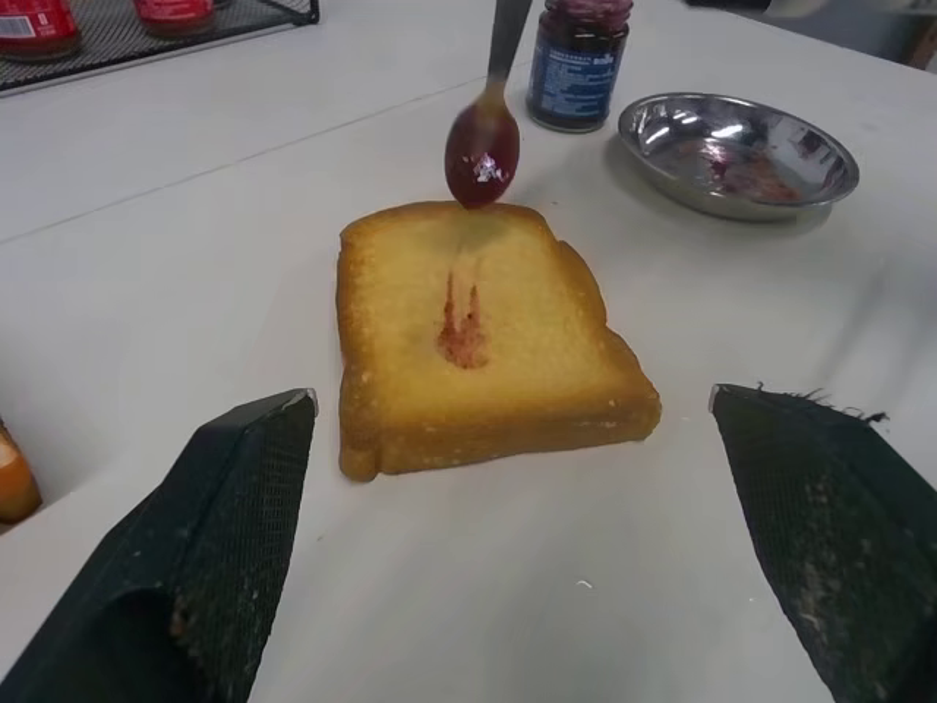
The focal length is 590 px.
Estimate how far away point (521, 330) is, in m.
0.230
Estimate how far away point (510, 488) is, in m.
0.199
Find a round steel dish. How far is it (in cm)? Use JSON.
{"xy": [738, 153], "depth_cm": 37.9}
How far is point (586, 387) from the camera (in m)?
0.212
